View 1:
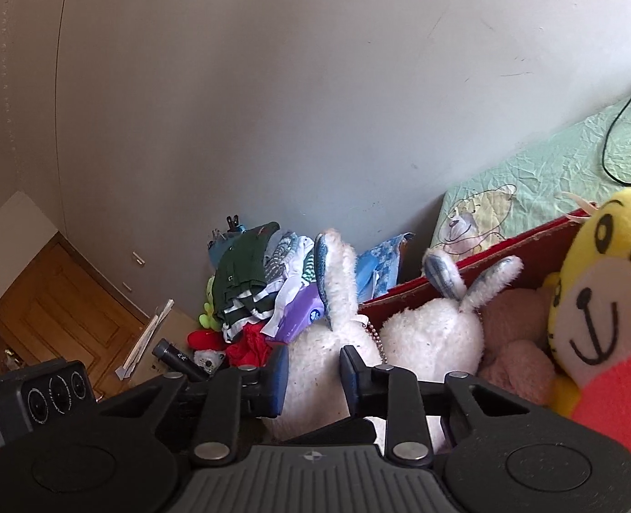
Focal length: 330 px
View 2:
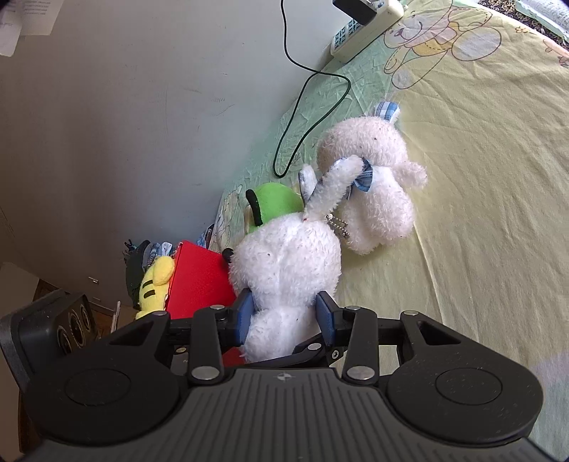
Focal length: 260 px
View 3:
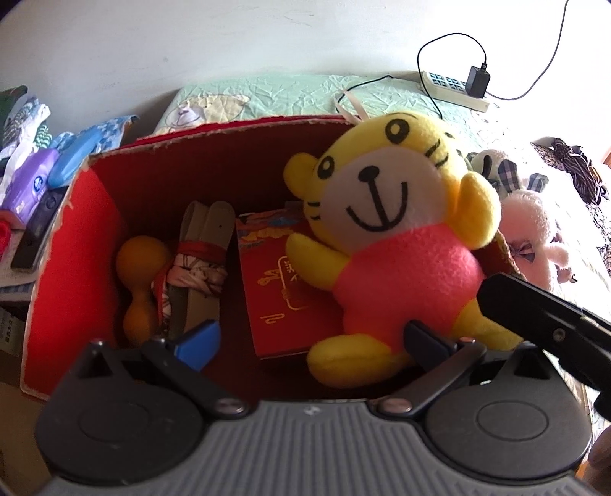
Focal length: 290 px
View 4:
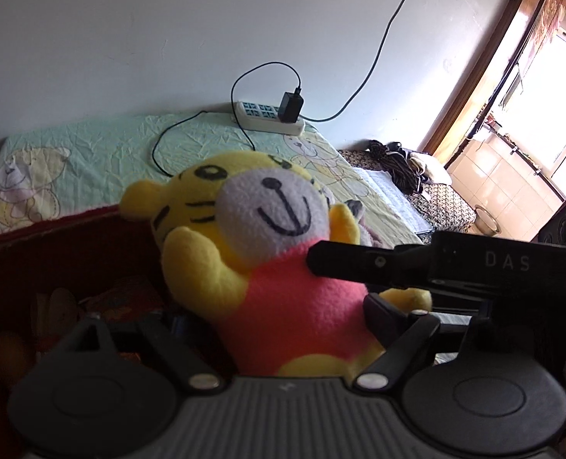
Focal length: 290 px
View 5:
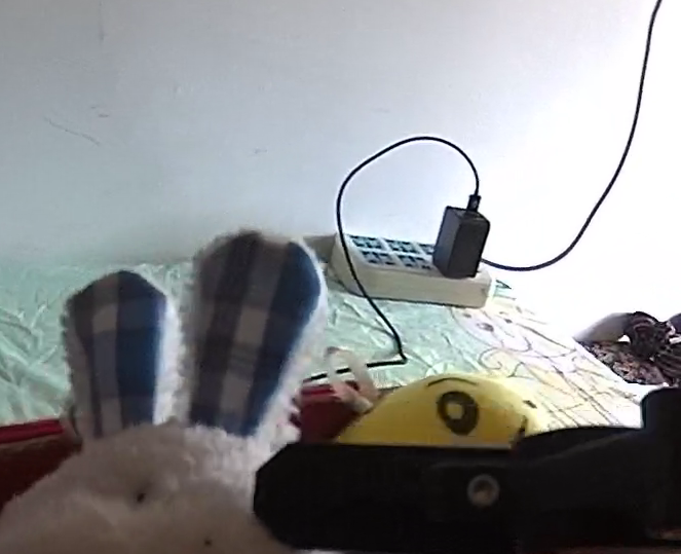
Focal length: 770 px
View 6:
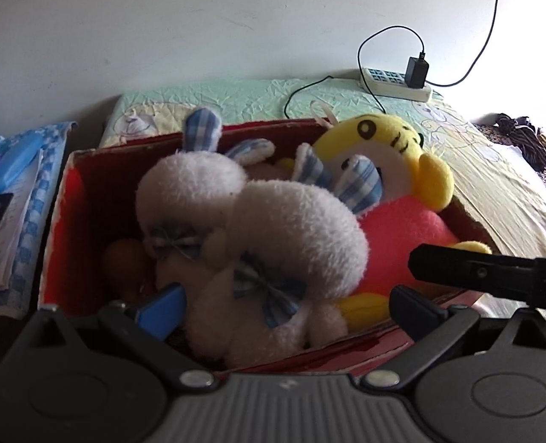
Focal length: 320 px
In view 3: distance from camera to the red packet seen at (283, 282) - 8.4 inches
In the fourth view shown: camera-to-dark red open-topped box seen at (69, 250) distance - 7.1 inches
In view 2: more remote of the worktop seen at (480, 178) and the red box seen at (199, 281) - the red box
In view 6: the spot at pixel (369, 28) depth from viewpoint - 23.8 inches
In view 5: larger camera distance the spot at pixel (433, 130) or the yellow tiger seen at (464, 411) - the spot at pixel (433, 130)
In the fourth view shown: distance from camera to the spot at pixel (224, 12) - 17.9 inches
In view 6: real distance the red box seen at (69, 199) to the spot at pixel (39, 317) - 5.8 inches
